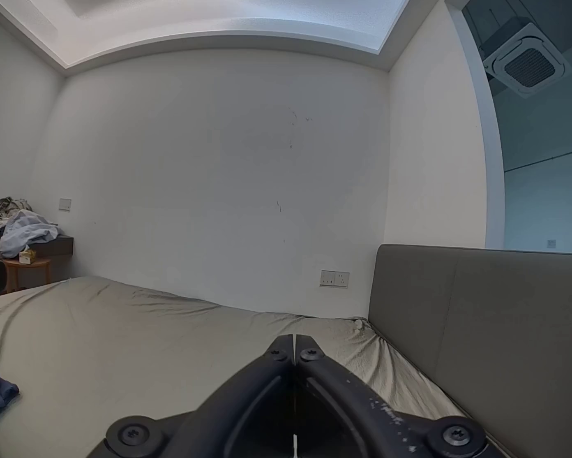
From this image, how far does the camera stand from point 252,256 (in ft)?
4.565

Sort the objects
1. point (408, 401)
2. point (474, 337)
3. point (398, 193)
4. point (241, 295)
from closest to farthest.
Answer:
point (474, 337) → point (408, 401) → point (398, 193) → point (241, 295)

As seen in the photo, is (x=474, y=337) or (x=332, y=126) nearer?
(x=474, y=337)

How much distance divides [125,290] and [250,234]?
0.893 metres

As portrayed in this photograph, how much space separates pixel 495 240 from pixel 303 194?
41.84 inches

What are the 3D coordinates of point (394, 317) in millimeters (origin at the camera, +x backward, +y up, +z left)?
(-992, -427, -522)

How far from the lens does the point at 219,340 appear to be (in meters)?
0.897

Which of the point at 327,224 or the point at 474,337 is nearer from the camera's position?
the point at 474,337

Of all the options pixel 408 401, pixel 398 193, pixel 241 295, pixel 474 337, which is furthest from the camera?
pixel 241 295

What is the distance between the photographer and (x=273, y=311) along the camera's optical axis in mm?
1379

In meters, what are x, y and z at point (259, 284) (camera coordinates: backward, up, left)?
(-1.385, -0.337, 0.163)

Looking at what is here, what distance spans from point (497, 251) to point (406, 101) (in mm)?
1145

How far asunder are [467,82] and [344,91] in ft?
3.134

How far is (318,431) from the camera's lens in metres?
0.066

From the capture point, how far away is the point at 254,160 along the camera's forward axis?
1419 mm

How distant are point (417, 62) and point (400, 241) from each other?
1.110 metres

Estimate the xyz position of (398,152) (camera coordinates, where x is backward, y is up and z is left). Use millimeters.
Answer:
(-1304, 488, -702)

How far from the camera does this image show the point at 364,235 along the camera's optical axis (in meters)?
1.408

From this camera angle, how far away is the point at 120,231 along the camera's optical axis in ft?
4.522

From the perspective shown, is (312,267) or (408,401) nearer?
(408,401)

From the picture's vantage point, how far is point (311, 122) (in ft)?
4.717

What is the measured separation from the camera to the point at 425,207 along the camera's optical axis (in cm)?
97.1

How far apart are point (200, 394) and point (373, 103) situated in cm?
187.3
